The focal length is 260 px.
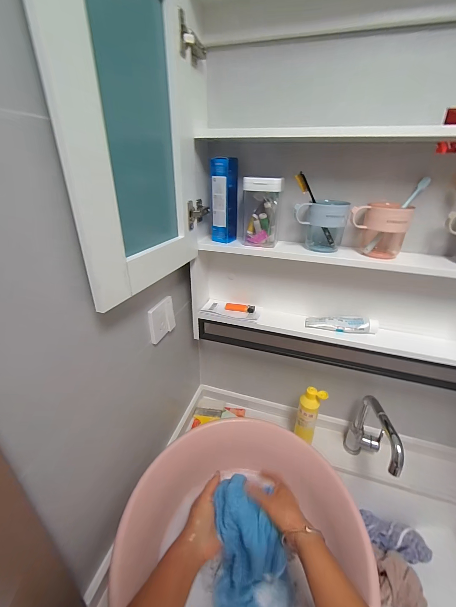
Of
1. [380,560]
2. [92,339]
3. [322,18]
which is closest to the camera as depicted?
[92,339]

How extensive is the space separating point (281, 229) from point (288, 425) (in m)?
0.64

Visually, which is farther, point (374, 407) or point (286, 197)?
point (374, 407)

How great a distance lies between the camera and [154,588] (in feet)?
1.27

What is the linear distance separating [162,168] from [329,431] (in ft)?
2.81

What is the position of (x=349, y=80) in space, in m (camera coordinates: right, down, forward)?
(0.264, -0.486, 0.529)

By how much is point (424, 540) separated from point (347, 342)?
55.5 centimetres

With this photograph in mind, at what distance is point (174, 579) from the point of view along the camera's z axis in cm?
40.0

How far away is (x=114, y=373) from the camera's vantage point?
0.48 m

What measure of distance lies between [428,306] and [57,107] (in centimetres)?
83.7

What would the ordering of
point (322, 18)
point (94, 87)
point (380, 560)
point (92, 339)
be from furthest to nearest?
point (380, 560)
point (322, 18)
point (92, 339)
point (94, 87)

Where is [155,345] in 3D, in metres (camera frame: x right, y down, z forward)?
(-0.167, 0.097, 0.609)

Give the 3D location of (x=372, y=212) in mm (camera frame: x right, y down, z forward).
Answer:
(287, -182, 499)

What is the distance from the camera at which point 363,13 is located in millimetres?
460

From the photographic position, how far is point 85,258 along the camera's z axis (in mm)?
346

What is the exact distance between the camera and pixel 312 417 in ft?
2.32

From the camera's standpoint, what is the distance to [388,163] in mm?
505

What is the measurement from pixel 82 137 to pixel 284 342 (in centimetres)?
71.4

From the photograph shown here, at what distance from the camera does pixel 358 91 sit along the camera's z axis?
0.54 meters

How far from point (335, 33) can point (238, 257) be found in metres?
0.51

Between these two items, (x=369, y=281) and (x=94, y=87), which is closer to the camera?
(x=94, y=87)

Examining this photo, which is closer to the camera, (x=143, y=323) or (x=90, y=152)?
(x=90, y=152)

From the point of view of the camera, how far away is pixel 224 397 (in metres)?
0.93
